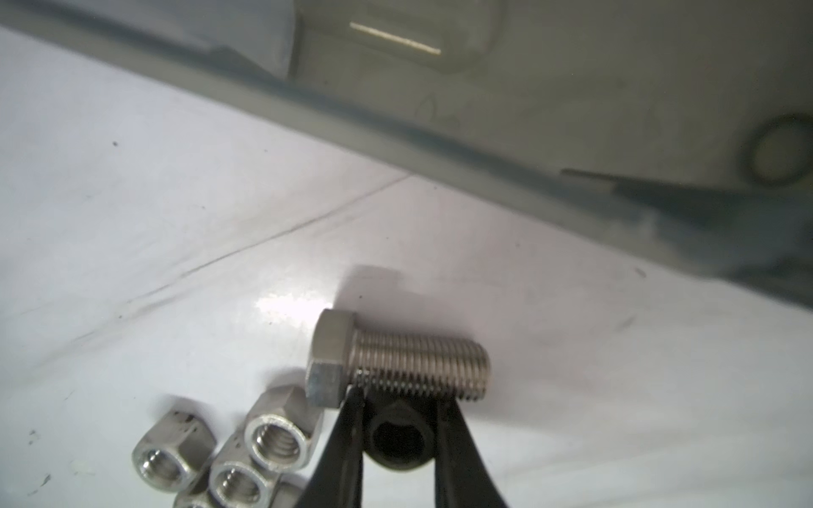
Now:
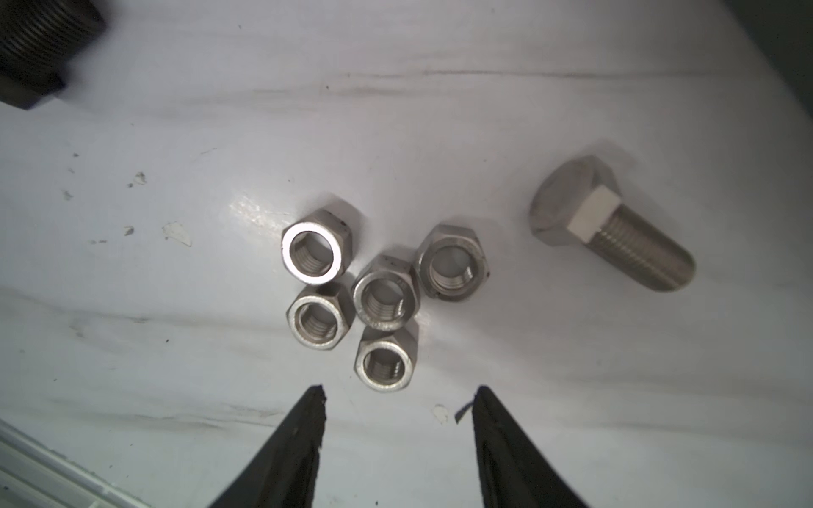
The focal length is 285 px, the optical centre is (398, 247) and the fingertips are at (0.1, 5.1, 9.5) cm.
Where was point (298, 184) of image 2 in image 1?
[141, 397]
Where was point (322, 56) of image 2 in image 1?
[103, 294]
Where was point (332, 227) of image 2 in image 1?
[169, 438]
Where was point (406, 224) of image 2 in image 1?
[239, 397]
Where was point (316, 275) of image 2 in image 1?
[178, 482]
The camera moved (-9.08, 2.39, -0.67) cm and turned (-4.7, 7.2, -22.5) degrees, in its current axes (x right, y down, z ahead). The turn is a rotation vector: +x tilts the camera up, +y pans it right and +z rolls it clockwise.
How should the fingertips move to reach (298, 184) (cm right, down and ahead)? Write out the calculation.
In image 1: (141, 397)
Lens distortion: small
With the camera's turn undone = (141, 397) rotated by (4.7, -7.2, 22.5) degrees = (36, 260)
Parallax in x = 36 − 298 = -262 px
Pixels from centre = 36 − 398 = -362 px
Depth = (focal length × move right − pixels from centre × move ahead) ÷ parallax = (285 × (-9.08) − (-362) × (-0.67)) ÷ (-262) = (-2587.8 − 242.54) ÷ (-262) = -2830.34 ÷ (-262) = 10.8 cm
Right of the camera ≈ -3.8 cm
Down from the camera ≈ -2.2 cm
From the fingertips = (right, down, depth) − fingertips = (-3.8, -2.2, 10.8) − (0.1, 5.1, 9.5) = (-3.9, -7.3, 1.3) cm
Between the fingers? no
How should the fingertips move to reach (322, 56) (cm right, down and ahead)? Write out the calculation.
In image 1: (103, 294)
Lens distortion: small
With the camera's turn undone = (103, 294) rotated by (4.7, -7.2, 22.5) degrees = (25, 133)
Parallax in x = 25 − 322 = -297 px
Pixels from centre = 25 − 398 = -373 px
Depth = (focal length × move right − pixels from centre × move ahead) ÷ parallax = (285 × (-9.08) − (-373) × (-0.67)) ÷ (-297) = (-2587.8 − 249.91) ÷ (-297) = -2837.71 ÷ (-297) = 9.6 cm
Right of the camera ≈ -2.5 cm
Down from the camera ≈ -6.0 cm
From the fingertips = (right, down, depth) − fingertips = (-2.5, -6.0, 9.6) − (0.1, 5.1, 9.5) = (-2.6, -11.1, 0.1) cm
Between the fingers? no
